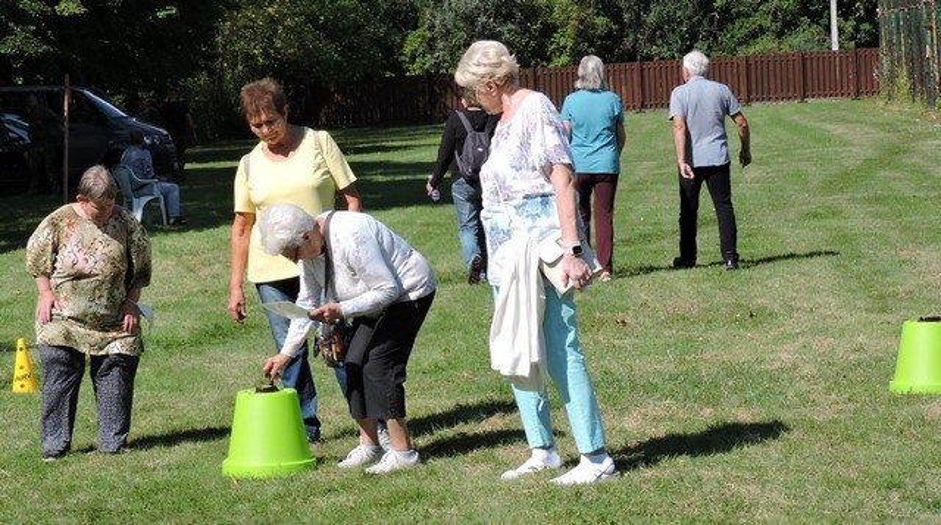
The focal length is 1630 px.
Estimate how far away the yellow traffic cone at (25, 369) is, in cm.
1070.3
